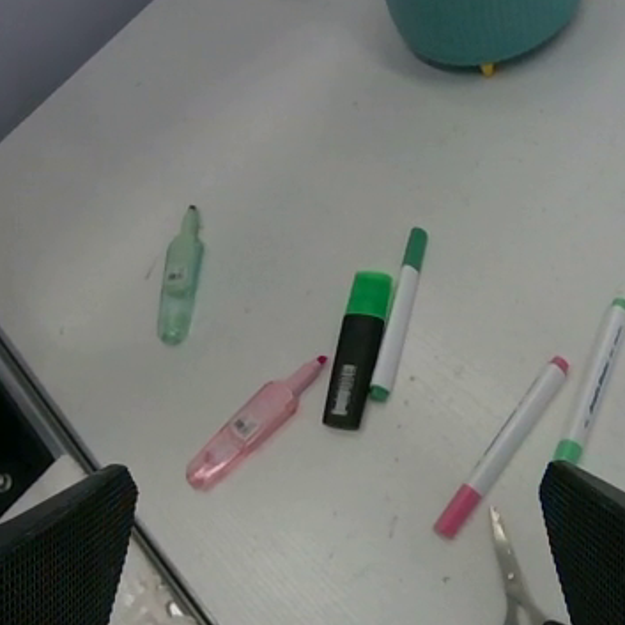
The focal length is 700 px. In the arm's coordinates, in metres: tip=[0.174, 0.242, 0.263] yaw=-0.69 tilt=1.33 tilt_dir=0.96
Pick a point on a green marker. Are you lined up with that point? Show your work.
Green marker: at (418, 238)
Where the gripper would land if lowered straight down: (493, 606)
Error right in the picture ≈ -0.026 m
Error up in the picture ≈ 0.236 m
Picture right, in the arm's axes = (cos(yaw), sin(yaw)) = (cos(-0.69), sin(-0.69)) = (0.771, -0.637)
Picture up, in the arm's axes = (-sin(yaw), cos(yaw)) = (0.637, 0.771)
Move = error right * picture right + error up * picture up = -0.026 * (0.771, -0.637) + 0.236 * (0.637, 0.771) = (0.130, 0.199) m
Target = tip + move = (0.174, 0.242) + (0.130, 0.199) = (0.304, 0.441) m
Distance to move = sqrt(0.130^2 + 0.199^2) = 0.238 m
Lined up (within 0.02 m)? 0.238 >= 0.02, so no
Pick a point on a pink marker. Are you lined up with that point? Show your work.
Pink marker: at (271, 406)
Where the gripper would land if lowered straight down: (493, 606)
Error right in the picture ≈ -0.126 m
Error up in the picture ≈ 0.126 m
Picture right, in the arm's axes = (cos(yaw), sin(yaw)) = (cos(-0.69), sin(-0.69)) = (0.771, -0.637)
Picture up, in the arm's axes = (-sin(yaw), cos(yaw)) = (0.637, 0.771)
Move = error right * picture right + error up * picture up = -0.126 * (0.771, -0.637) + 0.126 * (0.637, 0.771) = (-0.017, 0.177) m
Target = tip + move = (0.174, 0.242) + (-0.017, 0.177) = (0.157, 0.419) m
Distance to move = sqrt((-0.017)^2 + 0.177^2) = 0.178 m
Lined up (within 0.02 m)? 0.178 >= 0.02, so no
